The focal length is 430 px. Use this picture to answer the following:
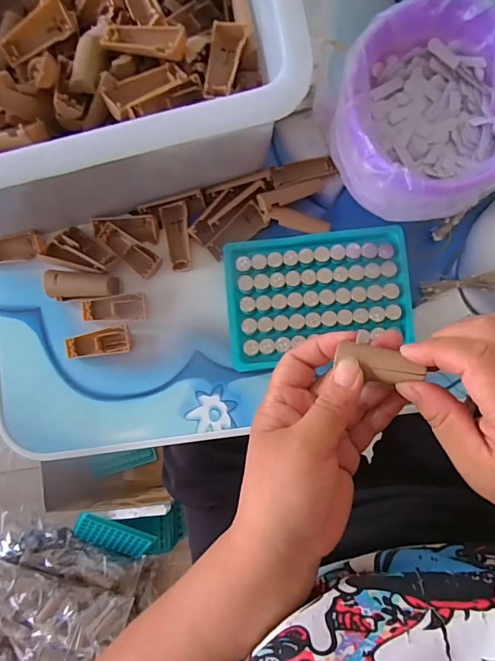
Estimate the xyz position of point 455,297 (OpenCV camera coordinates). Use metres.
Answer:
(0.157, -0.023, 0.325)

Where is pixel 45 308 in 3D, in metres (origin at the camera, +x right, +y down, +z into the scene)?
(-0.159, -0.015, 0.352)

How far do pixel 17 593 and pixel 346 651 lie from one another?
668 mm

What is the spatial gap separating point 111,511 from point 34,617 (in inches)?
7.20

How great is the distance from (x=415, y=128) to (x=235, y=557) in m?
0.285

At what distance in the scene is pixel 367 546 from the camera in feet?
1.050

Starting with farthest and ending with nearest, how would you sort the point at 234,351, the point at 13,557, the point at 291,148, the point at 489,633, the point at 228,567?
the point at 13,557 → the point at 291,148 → the point at 234,351 → the point at 228,567 → the point at 489,633

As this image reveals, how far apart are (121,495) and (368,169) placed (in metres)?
0.767

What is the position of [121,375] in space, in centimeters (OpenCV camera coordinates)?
(-9.7, 3.7, 33.8)

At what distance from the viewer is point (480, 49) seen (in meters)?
0.278

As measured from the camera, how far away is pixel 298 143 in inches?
14.02

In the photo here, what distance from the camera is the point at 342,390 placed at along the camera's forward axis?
0.764ft

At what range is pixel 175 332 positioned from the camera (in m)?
0.341

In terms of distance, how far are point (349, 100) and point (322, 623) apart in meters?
0.281

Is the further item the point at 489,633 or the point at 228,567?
the point at 228,567

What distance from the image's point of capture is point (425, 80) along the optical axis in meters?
0.294

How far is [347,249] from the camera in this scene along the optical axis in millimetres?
325

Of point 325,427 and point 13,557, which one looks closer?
point 325,427

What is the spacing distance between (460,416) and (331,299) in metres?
0.129

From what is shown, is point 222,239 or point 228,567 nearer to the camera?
point 228,567

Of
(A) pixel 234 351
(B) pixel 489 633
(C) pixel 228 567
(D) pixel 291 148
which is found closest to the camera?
(B) pixel 489 633

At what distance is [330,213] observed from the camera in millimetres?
345

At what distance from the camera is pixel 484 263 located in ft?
1.074
